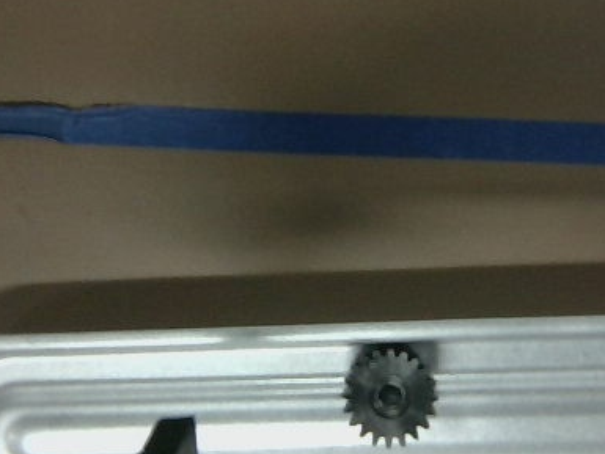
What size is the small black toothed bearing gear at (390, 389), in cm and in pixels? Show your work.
Physical size ≈ 2.2 cm
Opposite edges: (390, 346), (390, 445)
Apparent size = 445 - 346 = 99 px
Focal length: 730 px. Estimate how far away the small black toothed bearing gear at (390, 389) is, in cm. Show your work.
Depth = focal length · physical size / apparent size = 730 · 2.2 / 99 = 16.2 cm
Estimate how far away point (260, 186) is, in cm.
17.5
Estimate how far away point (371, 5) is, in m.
0.17
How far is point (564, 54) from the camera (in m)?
0.17
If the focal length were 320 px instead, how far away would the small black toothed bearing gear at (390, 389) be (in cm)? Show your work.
Depth = focal length · physical size / apparent size = 320 · 2.2 / 99 = 7.1 cm
